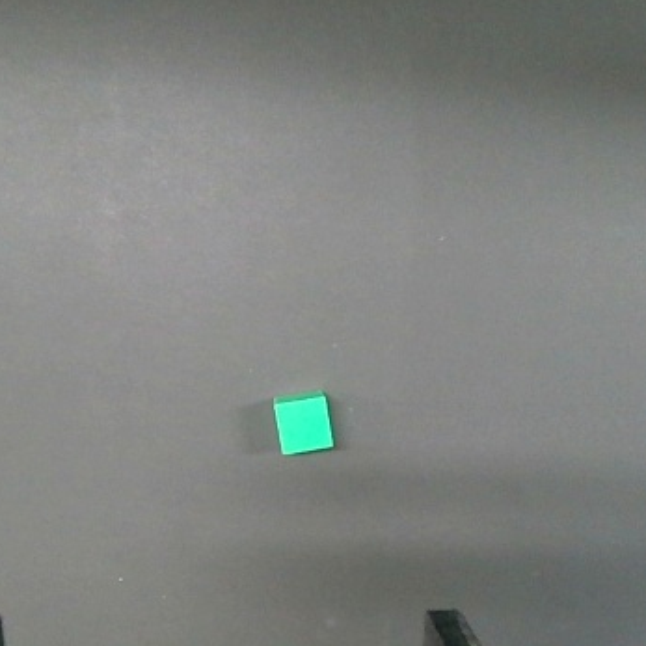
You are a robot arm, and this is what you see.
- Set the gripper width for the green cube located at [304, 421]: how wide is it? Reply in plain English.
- About 1.4 inches across.
